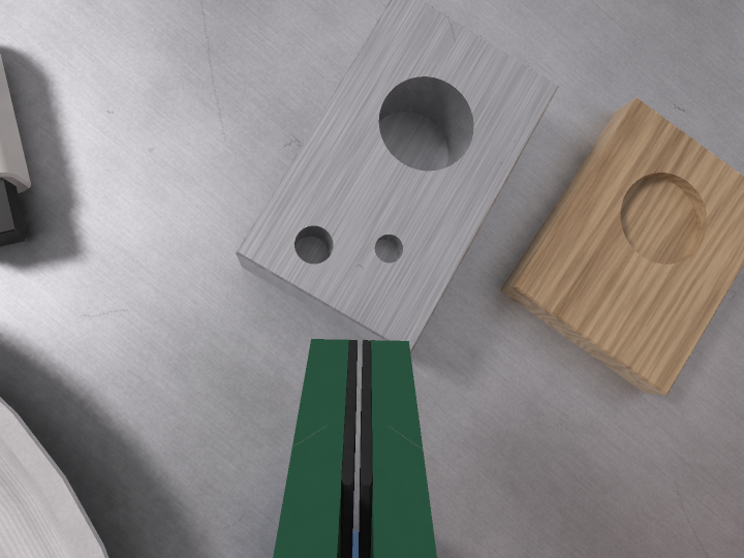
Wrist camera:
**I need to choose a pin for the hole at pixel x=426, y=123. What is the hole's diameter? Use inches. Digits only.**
0.9

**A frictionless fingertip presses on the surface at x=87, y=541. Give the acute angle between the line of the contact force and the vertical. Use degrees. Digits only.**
0

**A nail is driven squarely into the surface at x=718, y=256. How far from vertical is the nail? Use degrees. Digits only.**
0

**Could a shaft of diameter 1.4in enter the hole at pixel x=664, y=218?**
Nope.

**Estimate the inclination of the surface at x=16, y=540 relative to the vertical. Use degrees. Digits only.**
66

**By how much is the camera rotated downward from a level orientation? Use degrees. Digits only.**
81

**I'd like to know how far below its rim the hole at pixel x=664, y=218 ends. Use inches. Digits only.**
0.2

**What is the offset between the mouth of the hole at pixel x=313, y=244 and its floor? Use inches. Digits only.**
0.6

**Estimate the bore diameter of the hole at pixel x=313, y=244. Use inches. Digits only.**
0.3

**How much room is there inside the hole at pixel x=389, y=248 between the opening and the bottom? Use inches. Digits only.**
0.3

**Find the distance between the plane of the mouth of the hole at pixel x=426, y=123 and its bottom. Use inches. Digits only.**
1.0

